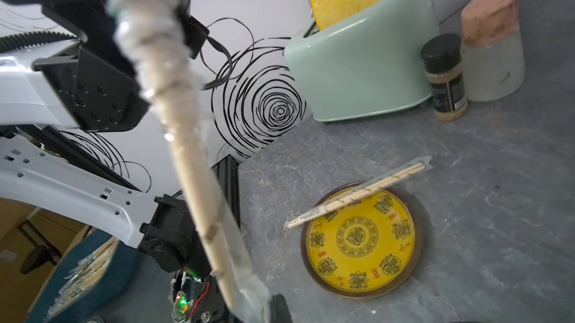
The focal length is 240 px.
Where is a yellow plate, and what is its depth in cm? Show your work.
Position in the image: (362, 244)
Edge pixels: (309, 273), (419, 225)
Size in pixels = sqrt((419 - 309)^2 + (273 - 225)^2) = 120 px
Actual size: about 13.9 cm
Distance from the camera = focal length * actual size / size in pixels = 240 * 13.9 / 120 = 27.8 cm
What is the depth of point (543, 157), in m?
0.248
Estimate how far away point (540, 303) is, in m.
0.191
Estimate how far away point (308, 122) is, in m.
0.547
